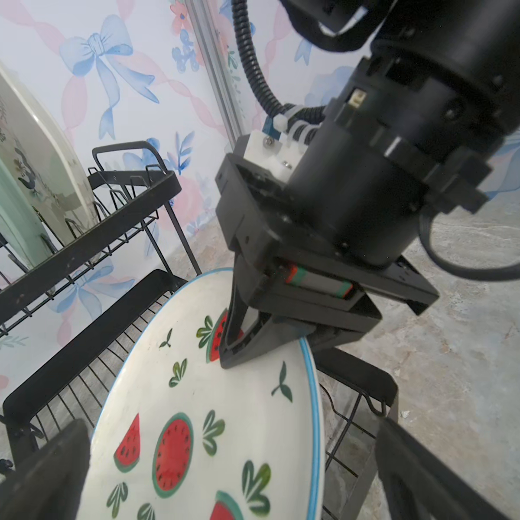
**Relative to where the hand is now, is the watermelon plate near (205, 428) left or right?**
Left for the watermelon plate near (205, 428).

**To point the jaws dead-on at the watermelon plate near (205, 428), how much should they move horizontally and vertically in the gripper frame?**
You'd move 1.4 cm to the left and 6.8 cm down.

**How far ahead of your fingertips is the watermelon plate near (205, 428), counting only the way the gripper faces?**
5.2 cm more.

